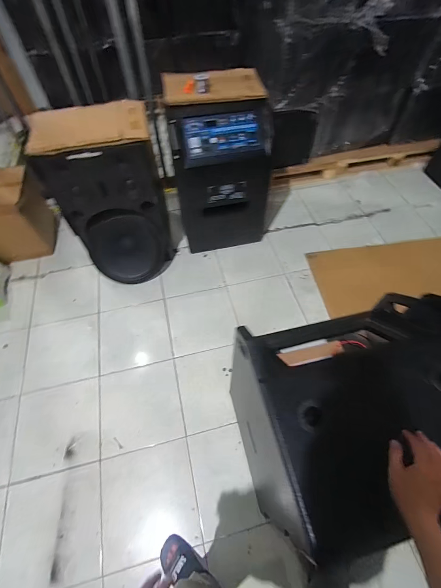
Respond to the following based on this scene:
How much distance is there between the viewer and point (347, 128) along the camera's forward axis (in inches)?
84.97

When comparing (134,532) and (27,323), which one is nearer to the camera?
(134,532)

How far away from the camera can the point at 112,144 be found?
124.8cm

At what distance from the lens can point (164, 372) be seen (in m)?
1.52

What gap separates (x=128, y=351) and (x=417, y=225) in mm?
2256

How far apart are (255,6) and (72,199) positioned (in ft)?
5.16

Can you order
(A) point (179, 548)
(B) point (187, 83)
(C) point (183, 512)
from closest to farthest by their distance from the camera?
(A) point (179, 548)
(C) point (183, 512)
(B) point (187, 83)

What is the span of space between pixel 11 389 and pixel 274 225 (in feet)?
6.42

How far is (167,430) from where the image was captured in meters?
1.36

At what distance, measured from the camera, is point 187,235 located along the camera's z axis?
6.302 ft

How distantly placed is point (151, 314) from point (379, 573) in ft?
5.15

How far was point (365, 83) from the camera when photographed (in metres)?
1.93

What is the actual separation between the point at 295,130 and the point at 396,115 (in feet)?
2.71

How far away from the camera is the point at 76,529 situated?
3.820ft

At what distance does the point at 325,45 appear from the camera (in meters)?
1.66

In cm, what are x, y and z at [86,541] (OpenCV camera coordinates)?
(-54.1, 99.8, 114.0)

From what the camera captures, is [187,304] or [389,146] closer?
[187,304]

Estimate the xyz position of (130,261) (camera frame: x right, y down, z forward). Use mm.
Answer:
(-576, -208, 1804)

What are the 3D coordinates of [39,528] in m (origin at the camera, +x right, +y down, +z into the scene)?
(-0.738, 0.956, 1.154)

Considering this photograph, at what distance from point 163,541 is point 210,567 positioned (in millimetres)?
208

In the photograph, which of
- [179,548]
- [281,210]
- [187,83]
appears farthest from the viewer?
[281,210]

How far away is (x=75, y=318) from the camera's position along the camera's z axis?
1730mm

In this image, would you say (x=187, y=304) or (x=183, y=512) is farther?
(x=187, y=304)
